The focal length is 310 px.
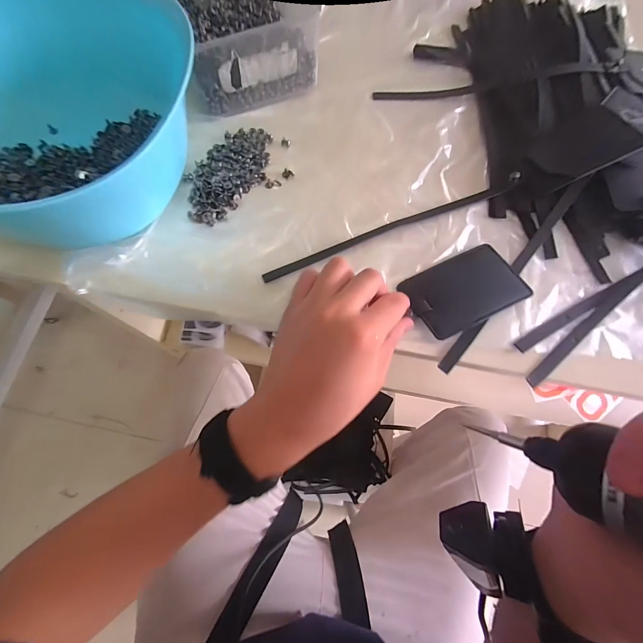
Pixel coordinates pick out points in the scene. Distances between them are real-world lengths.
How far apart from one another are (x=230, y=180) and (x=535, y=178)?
0.926ft

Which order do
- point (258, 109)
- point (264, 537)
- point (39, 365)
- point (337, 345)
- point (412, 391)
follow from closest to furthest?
point (337, 345)
point (258, 109)
point (264, 537)
point (412, 391)
point (39, 365)

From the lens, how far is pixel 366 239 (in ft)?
0.93

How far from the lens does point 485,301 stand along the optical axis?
0.851 feet

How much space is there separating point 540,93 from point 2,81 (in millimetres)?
496

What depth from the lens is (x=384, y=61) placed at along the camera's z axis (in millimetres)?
355

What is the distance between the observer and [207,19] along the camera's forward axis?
12.82 inches

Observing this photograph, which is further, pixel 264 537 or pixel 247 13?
pixel 264 537

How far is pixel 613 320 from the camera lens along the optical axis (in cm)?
26.8

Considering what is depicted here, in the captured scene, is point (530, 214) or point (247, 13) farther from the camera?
point (247, 13)

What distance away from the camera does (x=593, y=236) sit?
289 millimetres

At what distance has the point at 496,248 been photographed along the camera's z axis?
0.929 ft

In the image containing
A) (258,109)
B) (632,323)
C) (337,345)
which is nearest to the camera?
(337,345)

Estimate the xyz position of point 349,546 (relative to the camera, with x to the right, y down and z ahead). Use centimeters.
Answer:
(3.6, 29.4, 40.7)

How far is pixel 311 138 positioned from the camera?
0.31 meters

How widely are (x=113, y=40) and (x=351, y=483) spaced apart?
30.58 inches

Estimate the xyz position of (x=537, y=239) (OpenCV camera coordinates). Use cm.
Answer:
(19.8, -7.5, 28.6)

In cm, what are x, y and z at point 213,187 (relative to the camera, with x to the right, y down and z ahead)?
(-9.8, -12.1, 28.2)

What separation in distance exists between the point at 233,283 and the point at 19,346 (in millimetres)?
898

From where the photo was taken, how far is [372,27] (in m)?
0.38

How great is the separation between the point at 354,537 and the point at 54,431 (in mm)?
954

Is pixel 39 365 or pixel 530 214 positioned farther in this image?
pixel 39 365

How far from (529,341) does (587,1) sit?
0.46 metres
